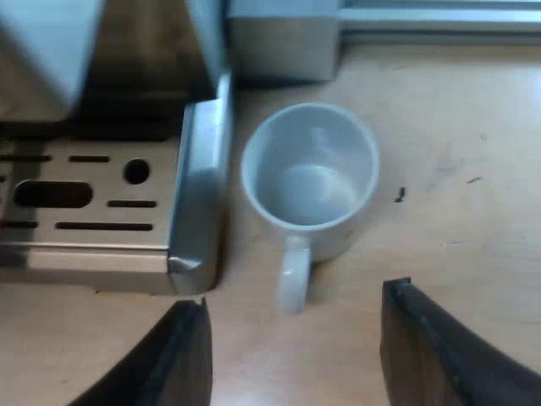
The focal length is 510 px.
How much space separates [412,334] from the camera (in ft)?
0.322

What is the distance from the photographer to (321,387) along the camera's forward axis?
363 mm

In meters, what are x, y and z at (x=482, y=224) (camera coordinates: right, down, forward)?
(0.153, 0.009, 0.390)

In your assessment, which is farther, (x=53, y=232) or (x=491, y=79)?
(x=491, y=79)

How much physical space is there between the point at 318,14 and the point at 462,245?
0.197 meters

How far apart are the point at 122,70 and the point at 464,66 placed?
0.271m

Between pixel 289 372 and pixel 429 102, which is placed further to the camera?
pixel 429 102

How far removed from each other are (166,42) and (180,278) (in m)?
0.151

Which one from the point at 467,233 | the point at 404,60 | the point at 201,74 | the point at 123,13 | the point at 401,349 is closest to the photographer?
the point at 401,349

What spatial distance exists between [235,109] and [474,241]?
21.5cm

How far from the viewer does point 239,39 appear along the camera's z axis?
0.385 meters

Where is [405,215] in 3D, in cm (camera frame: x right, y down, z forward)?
(9.7, 0.2, 39.7)

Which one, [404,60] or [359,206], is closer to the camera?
[359,206]

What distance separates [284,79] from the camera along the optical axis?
432 millimetres

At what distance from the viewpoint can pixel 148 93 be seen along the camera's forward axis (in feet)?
1.217

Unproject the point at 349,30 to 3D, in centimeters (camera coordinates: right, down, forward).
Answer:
(5.8, -14.9, 42.6)

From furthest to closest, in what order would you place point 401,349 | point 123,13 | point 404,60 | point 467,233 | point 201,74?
point 404,60 > point 467,233 > point 201,74 > point 123,13 > point 401,349

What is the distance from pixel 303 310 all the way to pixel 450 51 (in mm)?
247

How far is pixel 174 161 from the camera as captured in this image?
361 mm

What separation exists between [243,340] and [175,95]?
0.184 meters

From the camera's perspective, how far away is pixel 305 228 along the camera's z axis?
0.984 ft

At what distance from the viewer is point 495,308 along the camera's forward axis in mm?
371

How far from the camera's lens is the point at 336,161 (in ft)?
1.218
